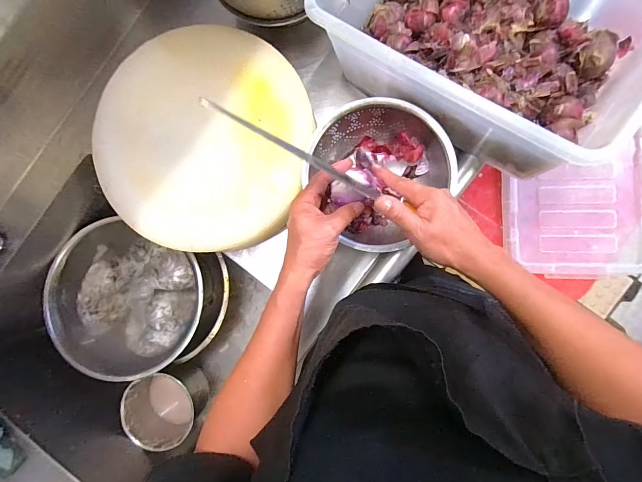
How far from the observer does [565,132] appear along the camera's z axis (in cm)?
42.9

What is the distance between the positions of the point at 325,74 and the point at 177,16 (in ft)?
1.086

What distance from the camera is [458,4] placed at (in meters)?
0.530

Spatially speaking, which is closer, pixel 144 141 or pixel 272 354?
pixel 272 354

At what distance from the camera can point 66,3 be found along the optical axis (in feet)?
1.770

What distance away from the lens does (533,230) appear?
78.3 cm

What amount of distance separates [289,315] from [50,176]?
0.570m

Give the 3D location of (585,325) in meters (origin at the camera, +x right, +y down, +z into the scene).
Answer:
(0.252, 0.080, 0.323)

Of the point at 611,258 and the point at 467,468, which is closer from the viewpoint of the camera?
the point at 467,468

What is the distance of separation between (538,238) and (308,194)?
638 mm

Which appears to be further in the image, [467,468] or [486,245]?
[486,245]

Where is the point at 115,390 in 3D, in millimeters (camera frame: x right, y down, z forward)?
(-463, 338, 765)

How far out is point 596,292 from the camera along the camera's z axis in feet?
4.223

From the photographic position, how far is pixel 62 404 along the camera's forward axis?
69.0 centimetres

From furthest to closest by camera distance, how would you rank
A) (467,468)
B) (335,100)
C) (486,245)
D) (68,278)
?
(68,278), (335,100), (486,245), (467,468)

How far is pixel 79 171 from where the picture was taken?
65.7cm

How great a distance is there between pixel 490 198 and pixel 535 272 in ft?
0.654

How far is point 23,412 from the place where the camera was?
643mm

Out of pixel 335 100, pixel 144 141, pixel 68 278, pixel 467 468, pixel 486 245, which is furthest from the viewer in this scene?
pixel 68 278

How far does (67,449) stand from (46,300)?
30.1 cm

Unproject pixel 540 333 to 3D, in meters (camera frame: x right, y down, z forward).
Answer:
(0.216, 0.091, 0.333)

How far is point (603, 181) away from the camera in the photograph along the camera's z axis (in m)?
0.773

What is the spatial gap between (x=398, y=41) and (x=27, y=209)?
751 mm
